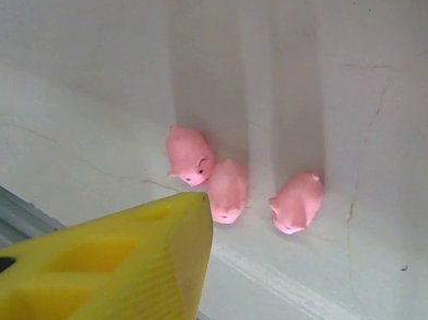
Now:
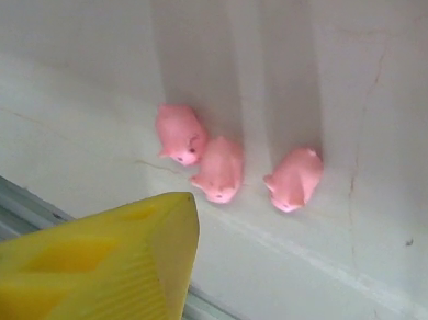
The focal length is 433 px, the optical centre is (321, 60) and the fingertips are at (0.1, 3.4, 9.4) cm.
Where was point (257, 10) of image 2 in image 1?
[268, 42]
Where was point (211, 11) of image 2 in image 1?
[224, 41]
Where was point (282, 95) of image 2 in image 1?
[288, 123]
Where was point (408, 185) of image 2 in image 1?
[405, 212]
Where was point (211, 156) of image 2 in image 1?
[218, 177]
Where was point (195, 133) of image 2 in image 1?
[205, 154]
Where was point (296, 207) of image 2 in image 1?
[298, 230]
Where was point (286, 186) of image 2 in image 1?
[290, 208]
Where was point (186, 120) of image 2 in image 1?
[196, 142]
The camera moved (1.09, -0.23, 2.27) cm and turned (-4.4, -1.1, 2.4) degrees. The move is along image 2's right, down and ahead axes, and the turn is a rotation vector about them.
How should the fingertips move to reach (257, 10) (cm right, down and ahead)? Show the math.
Same point in image 1: (268, 42)
Lens distortion: small
Without the rotation = (268, 42) rotated by (4.4, 1.1, -2.4) degrees = (275, 11)
Disparity in x = 275 − 257 = 18 px
Pixels from centre = 275 − 321 = -46 px
Depth = (focal length × move right − pixels from centre × move ahead) ÷ disparity = (433 × 1.09 − (-46) × 2.27) ÷ 18 = (471.97 − (-104.42)) ÷ 18 = 576.39 ÷ 18 = 32.0 cm
Right of the camera = (x − centre x) × depth ÷ focal length = (257 − 321) × 32.0 ÷ 433 = -4.7 cm
Down from the camera = (y − centre y) × depth ÷ focal length = (10 − 60) × 32.0 ÷ 433 = -3.7 cm
Offset = (right, down, depth) − fingertips = (-4.7, -3.7, 32.0) − (0.1, 3.4, 9.4) = (-4.8, -7.1, 22.6) cm
Between the fingers? no
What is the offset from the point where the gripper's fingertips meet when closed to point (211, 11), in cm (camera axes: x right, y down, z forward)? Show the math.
Same point in image 1: (224, 41)
Lens distortion: small
Without the rotation = (224, 41) rotated by (4.4, 1.1, -2.4) degrees = (231, 12)
Disparity in x = 231 − 211 = 20 px
Pixels from centre = 231 − 321 = -90 px
Depth = (focal length × move right − pixels from centre × move ahead) ÷ disparity = (433 × 1.09 − (-90) × 2.27) ÷ 20 = (471.97 − (-204.3)) ÷ 20 = 676.27 ÷ 20 = 33.8 cm
Right of the camera = (x − centre x) × depth ÷ focal length = (211 − 321) × 33.8 ÷ 433 = -8.6 cm
Down from the camera = (y − centre y) × depth ÷ focal length = (11 − 60) × 33.8 ÷ 433 = -3.8 cm
Offset = (right, down, depth) − fingertips = (-8.6, -3.8, 33.8) − (0.1, 3.4, 9.4) = (-8.7, -7.2, 24.4) cm
Between the fingers? no
